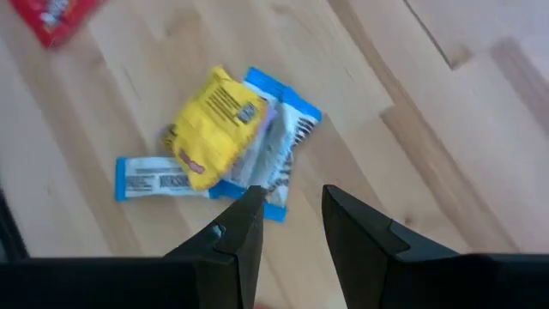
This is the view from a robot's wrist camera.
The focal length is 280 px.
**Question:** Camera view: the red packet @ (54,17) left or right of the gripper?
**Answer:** Left

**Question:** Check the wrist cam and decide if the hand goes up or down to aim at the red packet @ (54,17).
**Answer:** Up

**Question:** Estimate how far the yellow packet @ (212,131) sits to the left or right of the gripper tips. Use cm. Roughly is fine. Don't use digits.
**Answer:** Left: five centimetres

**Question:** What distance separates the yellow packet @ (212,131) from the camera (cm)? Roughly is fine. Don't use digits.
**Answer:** Eighteen centimetres

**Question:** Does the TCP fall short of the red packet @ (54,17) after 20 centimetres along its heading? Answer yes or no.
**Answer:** No

